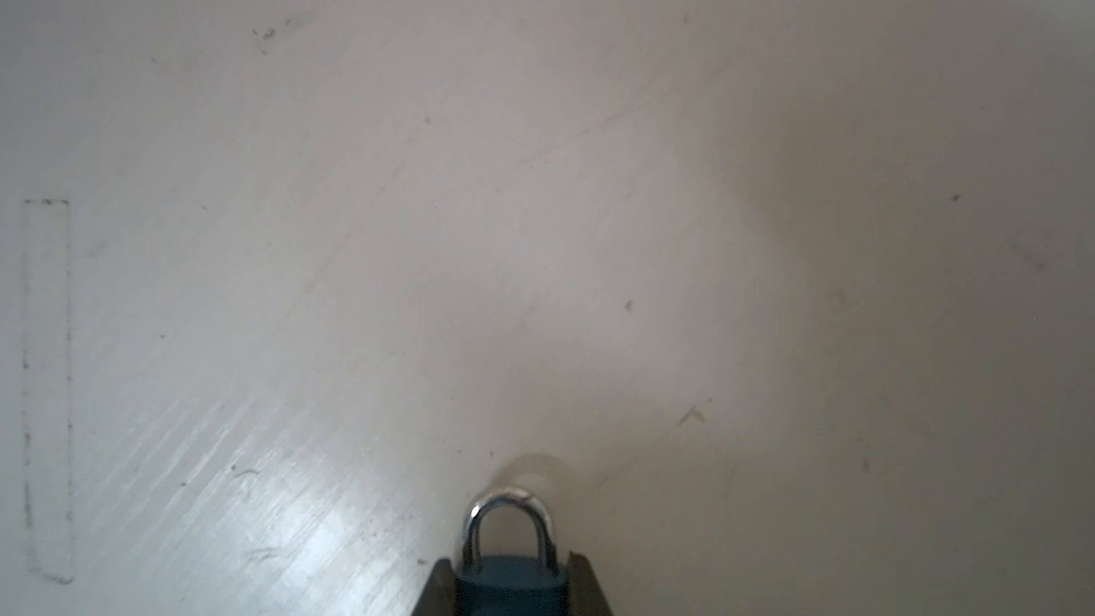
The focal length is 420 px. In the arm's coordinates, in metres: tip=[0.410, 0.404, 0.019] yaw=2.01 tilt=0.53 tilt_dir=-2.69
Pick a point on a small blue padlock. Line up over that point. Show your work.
Small blue padlock: at (512, 597)
Spot straight below the gripper: (507, 581)
Gap right in the picture: about 0.001 m
Gap up in the picture: about 0.003 m
Picture right, in the arm's axes = (cos(yaw), sin(yaw)) = (cos(2.01), sin(2.01)) = (-0.425, 0.905)
Picture up, in the arm's axes = (-sin(yaw), cos(yaw)) = (-0.905, -0.425)
Move = gap right * picture right + gap up * picture up = 0.001 * (-0.425, 0.905) + 0.003 * (-0.905, -0.425) = (-0.003, 0.000) m
Target = tip + move = (0.410, 0.404) + (-0.003, 0.000) = (0.407, 0.404) m
Distance to move = sqrt((-0.003)^2 + 0.000^2) = 0.003 m
Lined up before moving (within 0.02 m)? 0.003 < 0.02, so yes
